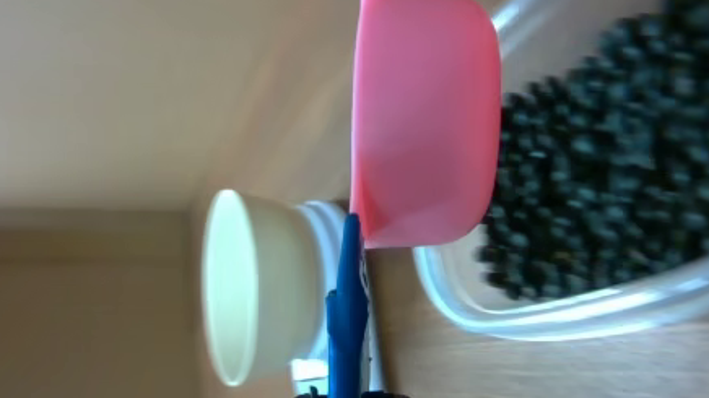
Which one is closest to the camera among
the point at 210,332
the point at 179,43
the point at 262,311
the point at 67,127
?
the point at 262,311

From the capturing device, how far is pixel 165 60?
2.250ft

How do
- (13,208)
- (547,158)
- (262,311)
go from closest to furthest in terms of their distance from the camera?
(547,158) < (262,311) < (13,208)

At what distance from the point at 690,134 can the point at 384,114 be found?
11.7 centimetres

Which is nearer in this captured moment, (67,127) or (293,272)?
(293,272)

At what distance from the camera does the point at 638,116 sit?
0.629 ft

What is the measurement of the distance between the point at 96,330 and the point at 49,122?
1.611 ft

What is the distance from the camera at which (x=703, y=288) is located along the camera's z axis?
6.77 inches

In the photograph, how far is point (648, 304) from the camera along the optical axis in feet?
0.605

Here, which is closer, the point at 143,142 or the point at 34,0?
the point at 34,0

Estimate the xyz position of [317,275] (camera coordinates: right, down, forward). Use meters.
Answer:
(-0.029, 0.061, 0.419)

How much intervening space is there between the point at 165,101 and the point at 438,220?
0.724 meters

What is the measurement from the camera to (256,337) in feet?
1.252

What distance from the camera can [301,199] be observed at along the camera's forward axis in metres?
0.580

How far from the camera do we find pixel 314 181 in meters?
0.548

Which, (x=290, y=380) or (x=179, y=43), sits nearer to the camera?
(x=290, y=380)

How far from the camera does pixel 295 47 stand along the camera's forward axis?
601mm

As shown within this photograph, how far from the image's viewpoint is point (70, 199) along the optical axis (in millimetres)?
1062

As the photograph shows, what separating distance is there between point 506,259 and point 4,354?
3.640 feet

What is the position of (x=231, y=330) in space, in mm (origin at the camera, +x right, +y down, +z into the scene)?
(-119, 128, 506)

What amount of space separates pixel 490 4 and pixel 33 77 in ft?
2.019

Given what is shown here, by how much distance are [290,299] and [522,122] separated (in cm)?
23.3

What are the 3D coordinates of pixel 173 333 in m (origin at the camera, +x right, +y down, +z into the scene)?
(-0.397, 0.297, 1.141)
